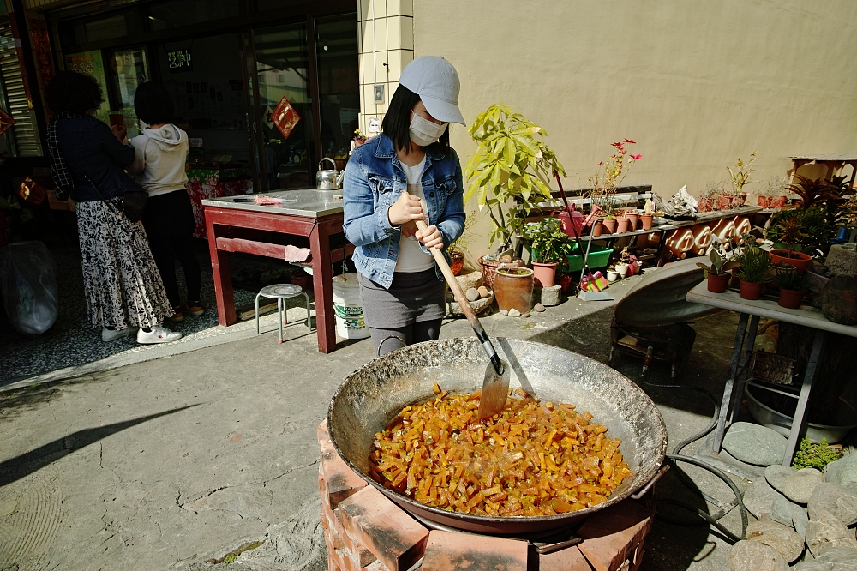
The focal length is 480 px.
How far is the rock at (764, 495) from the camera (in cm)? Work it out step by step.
Opposite edges: (770, 486), (747, 510)
Physical size ~ 18.9 cm
Apparent size = sqrt((770 - 747)**2 + (510 - 486)**2) = 33 px
Depth = focal length * physical size / apparent size = 480 * 18.9 / 33 = 274.9 cm
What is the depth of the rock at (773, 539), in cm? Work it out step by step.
Opposite edges: (749, 522), (802, 552)
Physical size ~ 31.1 cm
Apparent size = sqrt((802 - 749)**2 + (552 - 522)**2) = 61 px
Depth = focal length * physical size / apparent size = 480 * 31.1 / 61 = 244.7 cm
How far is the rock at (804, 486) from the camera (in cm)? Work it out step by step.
Opposite edges: (811, 468), (790, 499)
Physical size ~ 21.3 cm
Apparent size = sqrt((811 - 790)**2 + (499 - 468)**2) = 37 px
Depth = focal length * physical size / apparent size = 480 * 21.3 / 37 = 276.3 cm
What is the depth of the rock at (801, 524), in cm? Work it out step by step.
Opposite edges: (798, 507), (805, 541)
Physical size ~ 18.5 cm
Apparent size = sqrt((805 - 798)**2 + (541 - 507)**2) = 35 px
Depth = focal length * physical size / apparent size = 480 * 18.5 / 35 = 253.7 cm
